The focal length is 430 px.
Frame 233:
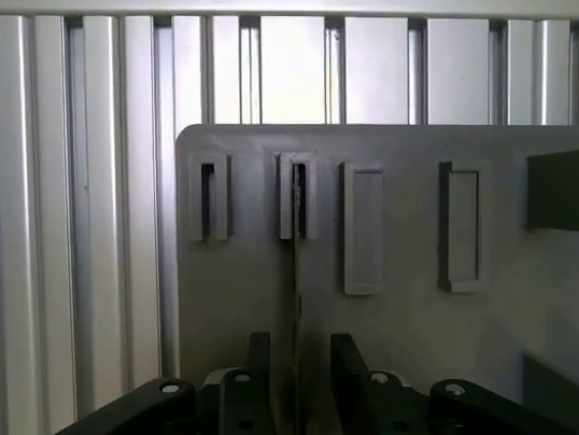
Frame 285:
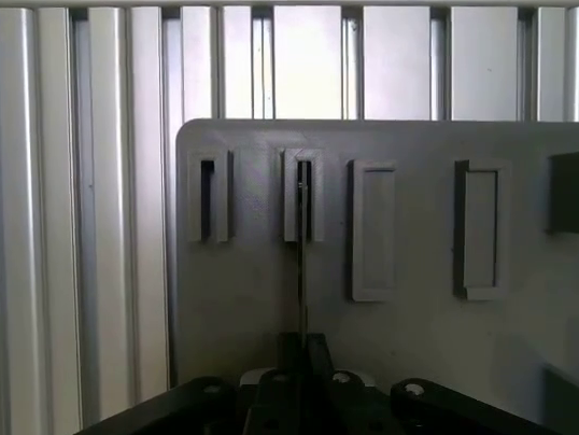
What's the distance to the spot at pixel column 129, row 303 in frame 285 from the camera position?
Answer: roughly 18.5 centimeters
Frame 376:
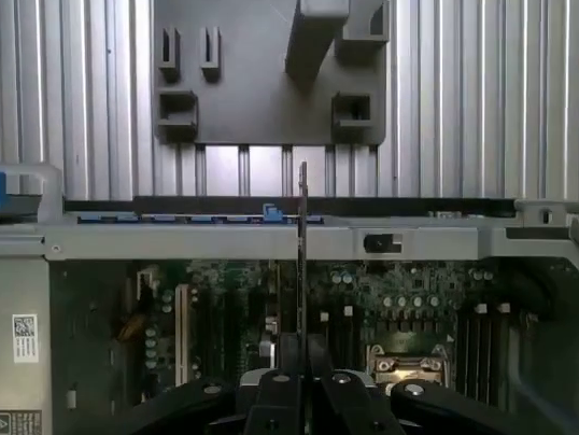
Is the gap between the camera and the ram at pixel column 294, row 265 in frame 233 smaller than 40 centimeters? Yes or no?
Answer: yes
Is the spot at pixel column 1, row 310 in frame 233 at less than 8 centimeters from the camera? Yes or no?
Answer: no
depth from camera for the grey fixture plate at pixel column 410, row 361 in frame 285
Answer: roughly 18.9 centimeters
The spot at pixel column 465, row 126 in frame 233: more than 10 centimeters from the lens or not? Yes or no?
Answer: yes
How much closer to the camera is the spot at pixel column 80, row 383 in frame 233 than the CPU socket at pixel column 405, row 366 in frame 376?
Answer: 18.6 centimeters
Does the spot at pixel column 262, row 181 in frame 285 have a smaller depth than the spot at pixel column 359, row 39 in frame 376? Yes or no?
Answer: yes
